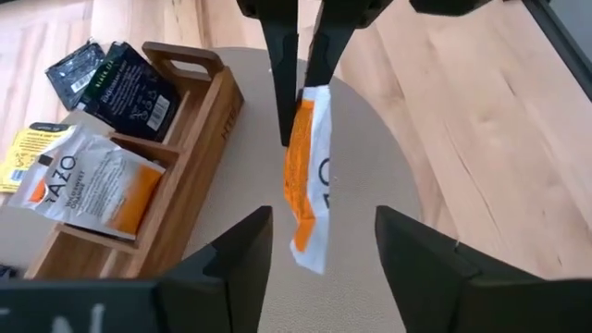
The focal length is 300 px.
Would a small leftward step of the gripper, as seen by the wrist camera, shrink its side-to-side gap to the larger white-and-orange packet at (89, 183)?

yes

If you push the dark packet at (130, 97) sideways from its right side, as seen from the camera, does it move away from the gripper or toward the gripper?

away from the gripper

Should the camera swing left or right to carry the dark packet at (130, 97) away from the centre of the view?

right

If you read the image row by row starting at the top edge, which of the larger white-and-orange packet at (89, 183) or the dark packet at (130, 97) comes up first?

the dark packet

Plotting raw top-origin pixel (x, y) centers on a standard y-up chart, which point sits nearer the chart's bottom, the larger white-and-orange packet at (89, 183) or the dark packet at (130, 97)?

the dark packet

